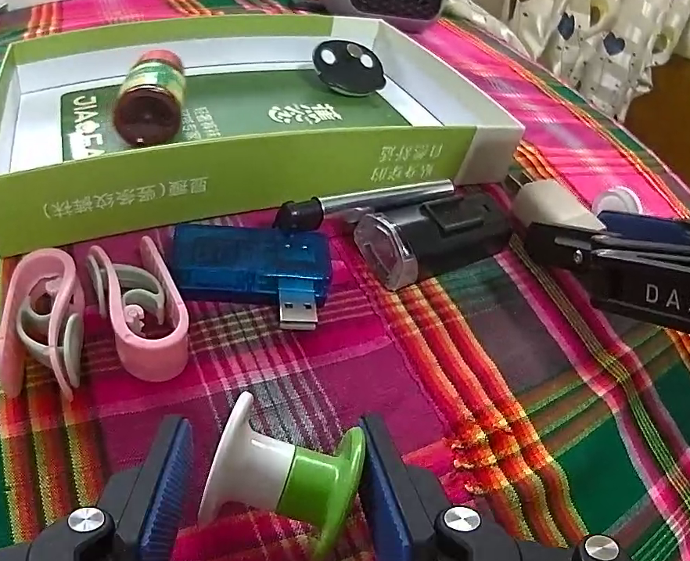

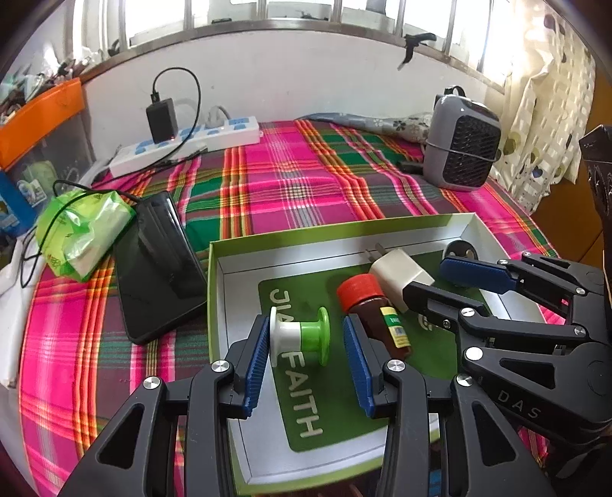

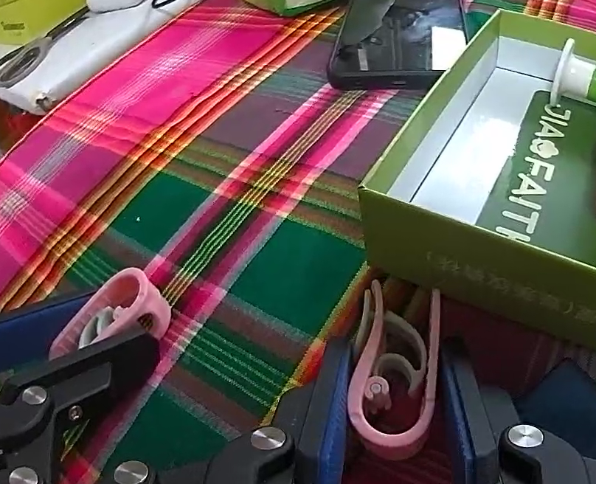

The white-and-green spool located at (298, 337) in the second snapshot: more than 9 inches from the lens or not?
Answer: no
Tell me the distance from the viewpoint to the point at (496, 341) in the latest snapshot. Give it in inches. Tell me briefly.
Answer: 4.9 inches or so.
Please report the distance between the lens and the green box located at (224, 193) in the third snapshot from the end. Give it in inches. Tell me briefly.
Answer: 6.8 inches from the camera.
